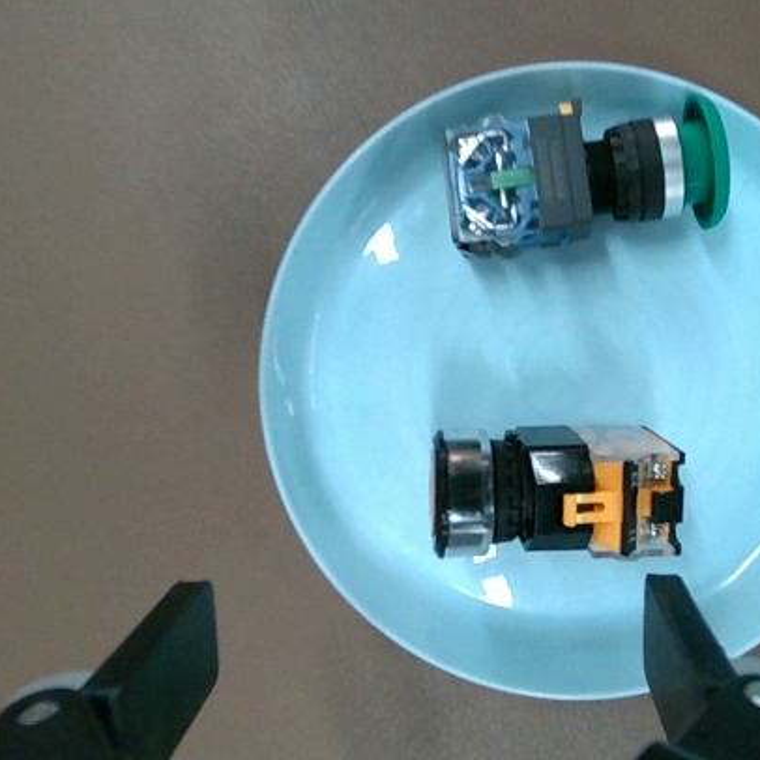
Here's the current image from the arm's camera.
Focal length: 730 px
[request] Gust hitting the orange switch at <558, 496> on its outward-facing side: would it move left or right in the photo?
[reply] left
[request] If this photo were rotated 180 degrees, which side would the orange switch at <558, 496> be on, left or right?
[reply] left
